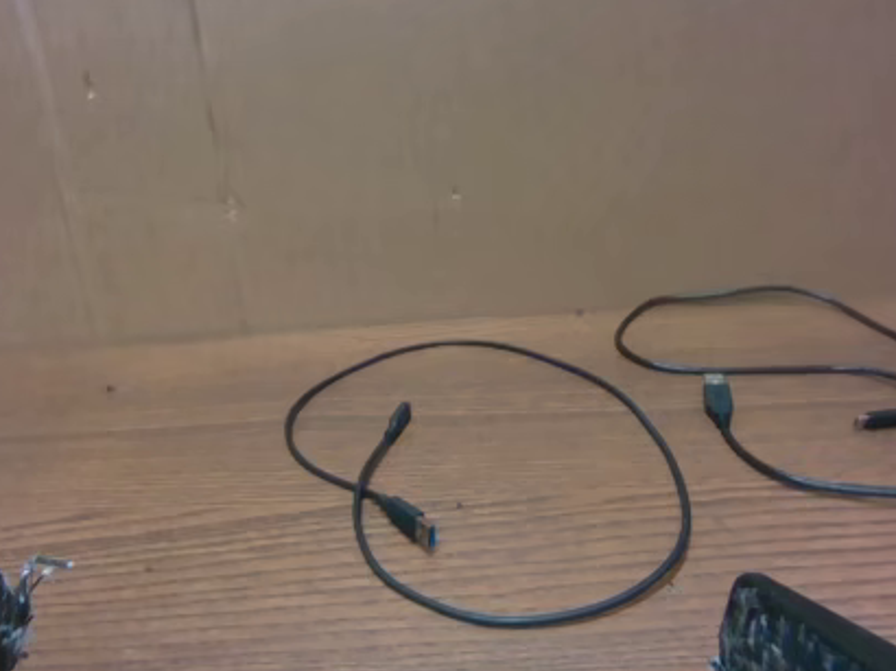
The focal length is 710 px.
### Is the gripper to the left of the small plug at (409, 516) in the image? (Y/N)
Y.

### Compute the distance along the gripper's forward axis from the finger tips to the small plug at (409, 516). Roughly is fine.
About 9 in.

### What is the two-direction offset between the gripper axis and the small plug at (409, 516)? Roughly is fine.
1 in right, then 7 in down.

